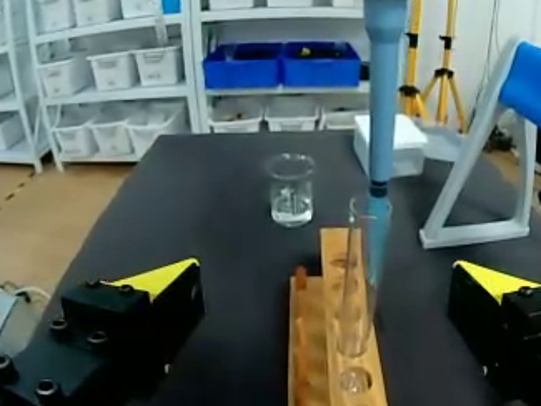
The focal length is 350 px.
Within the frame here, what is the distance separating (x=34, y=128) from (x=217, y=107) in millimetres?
1555

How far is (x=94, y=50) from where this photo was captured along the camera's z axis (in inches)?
86.81

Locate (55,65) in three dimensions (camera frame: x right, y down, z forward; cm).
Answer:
(-141.2, -78.1, 181.8)

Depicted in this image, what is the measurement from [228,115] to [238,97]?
7.84 inches

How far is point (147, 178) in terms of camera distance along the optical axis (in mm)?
619

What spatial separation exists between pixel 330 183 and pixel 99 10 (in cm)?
190.4

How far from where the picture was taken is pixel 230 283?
405mm

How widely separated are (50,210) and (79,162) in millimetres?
586

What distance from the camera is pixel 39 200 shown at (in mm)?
1963

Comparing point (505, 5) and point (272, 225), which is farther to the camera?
point (505, 5)

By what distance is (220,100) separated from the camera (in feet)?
7.247

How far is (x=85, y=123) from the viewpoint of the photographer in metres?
2.055

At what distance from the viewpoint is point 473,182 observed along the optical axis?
20.80 inches

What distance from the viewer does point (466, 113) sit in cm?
231.9

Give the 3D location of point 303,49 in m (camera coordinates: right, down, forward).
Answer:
(0.190, -0.950, 2.027)

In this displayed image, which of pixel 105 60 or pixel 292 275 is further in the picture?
pixel 105 60
